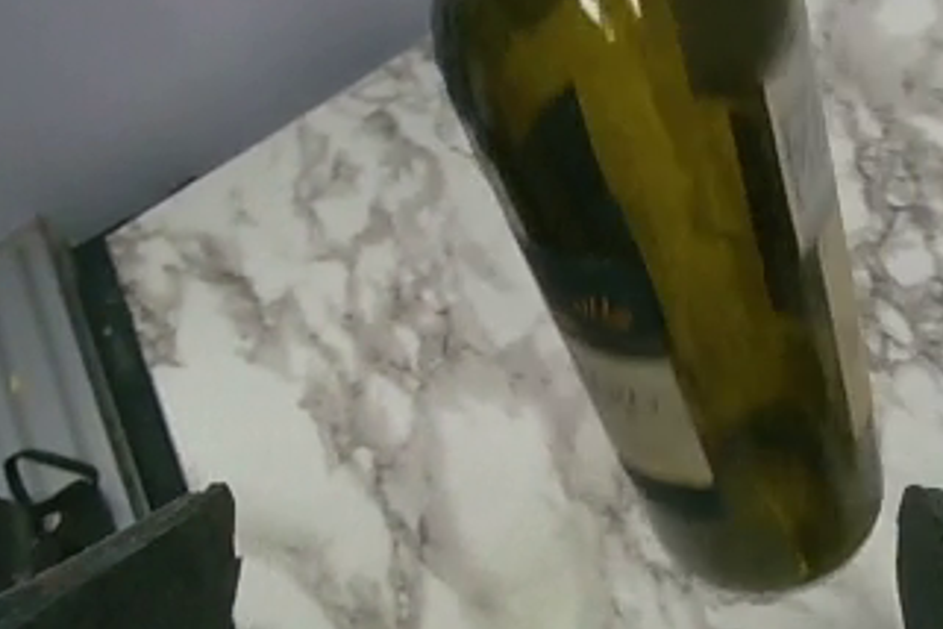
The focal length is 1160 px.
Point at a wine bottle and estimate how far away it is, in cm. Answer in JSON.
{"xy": [621, 33], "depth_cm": 20.0}
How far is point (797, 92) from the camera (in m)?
0.221
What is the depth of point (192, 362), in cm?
62.2
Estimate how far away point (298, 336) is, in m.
0.610
